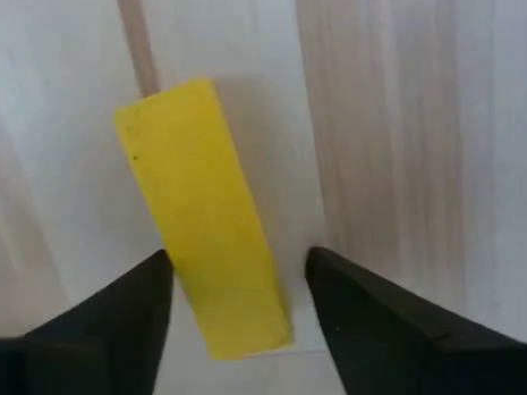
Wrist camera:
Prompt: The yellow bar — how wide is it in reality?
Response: 2.3 centimetres

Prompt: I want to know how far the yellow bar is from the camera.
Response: 7.8 centimetres

